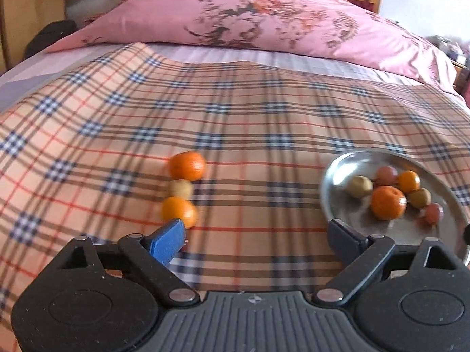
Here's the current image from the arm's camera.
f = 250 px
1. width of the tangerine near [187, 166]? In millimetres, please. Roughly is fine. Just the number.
43
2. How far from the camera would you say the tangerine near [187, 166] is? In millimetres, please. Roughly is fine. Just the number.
273
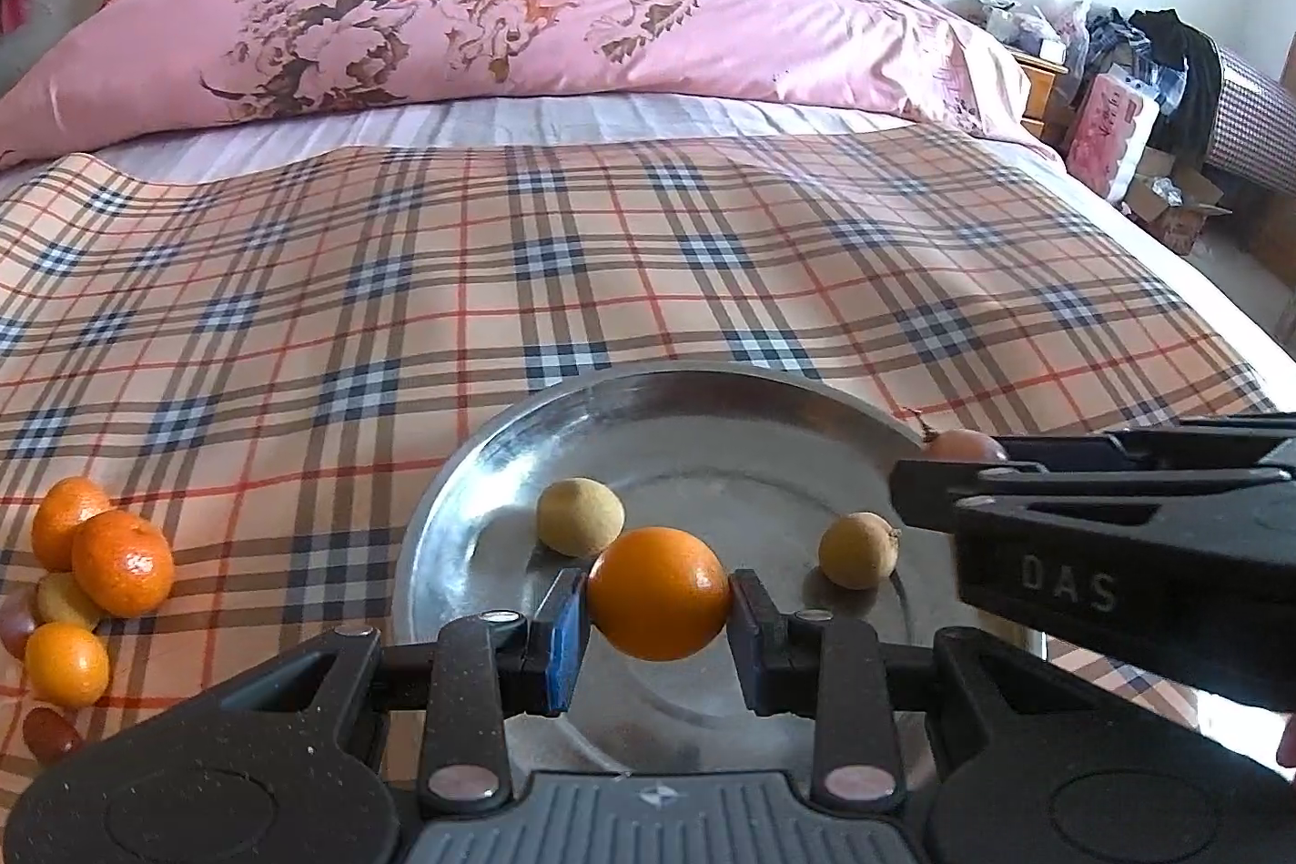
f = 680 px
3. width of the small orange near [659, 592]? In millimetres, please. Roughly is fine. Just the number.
30
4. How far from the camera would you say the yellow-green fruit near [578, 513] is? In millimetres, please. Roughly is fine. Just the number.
227
